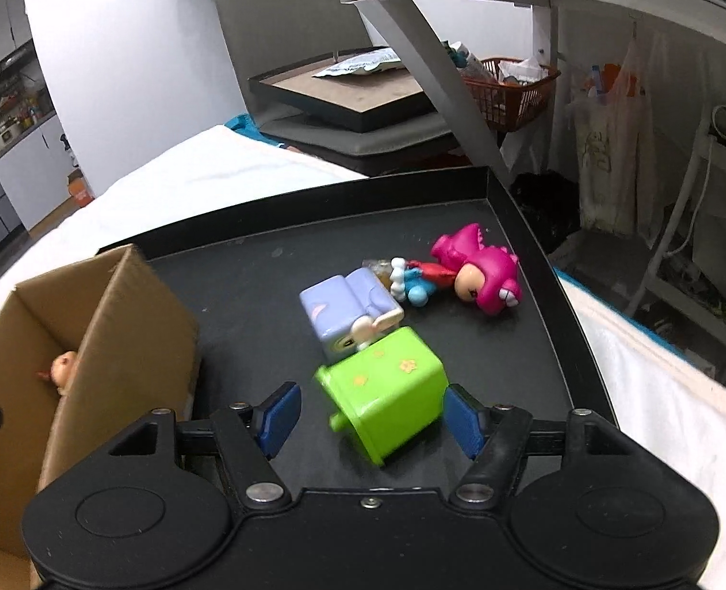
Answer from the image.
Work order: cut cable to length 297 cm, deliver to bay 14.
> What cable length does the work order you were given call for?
The work order calls for a cable length of 297 cm.
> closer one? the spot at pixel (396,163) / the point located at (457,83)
The point located at (457,83)
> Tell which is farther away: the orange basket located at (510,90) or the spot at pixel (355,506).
The orange basket located at (510,90)
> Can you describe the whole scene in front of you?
My gripper is over a black tray holding several colourful plastic toys, including a bright green one between the jaws. A cardboard box stands on the left, and white cloth lies around the tray. Behind it are a basket, some plastic bags and other household clutter.
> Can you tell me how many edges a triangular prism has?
Nine edges
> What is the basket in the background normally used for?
Holding or carrying small items
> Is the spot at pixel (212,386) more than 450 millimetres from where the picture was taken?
No
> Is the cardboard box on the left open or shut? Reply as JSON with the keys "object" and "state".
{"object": "cardboard box", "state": "open"}
